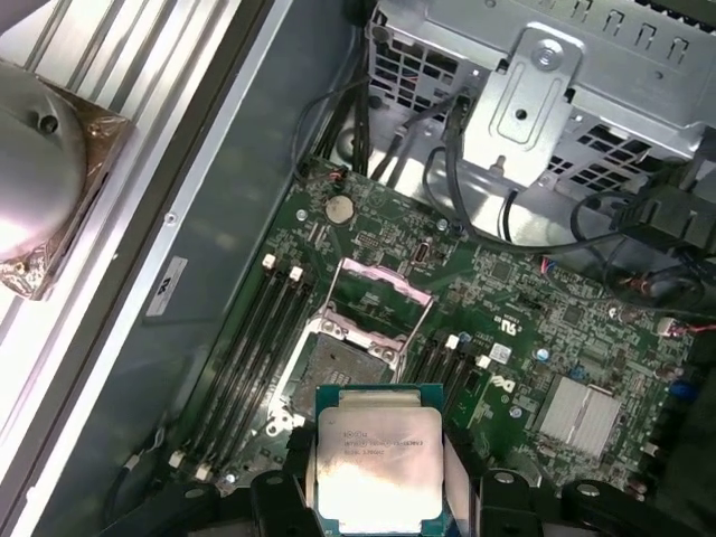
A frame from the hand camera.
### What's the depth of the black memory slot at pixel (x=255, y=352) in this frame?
31.4 cm

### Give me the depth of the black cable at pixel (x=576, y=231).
30.3 cm

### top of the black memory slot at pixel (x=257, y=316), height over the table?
2.6 cm

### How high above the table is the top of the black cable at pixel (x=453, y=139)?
8.6 cm

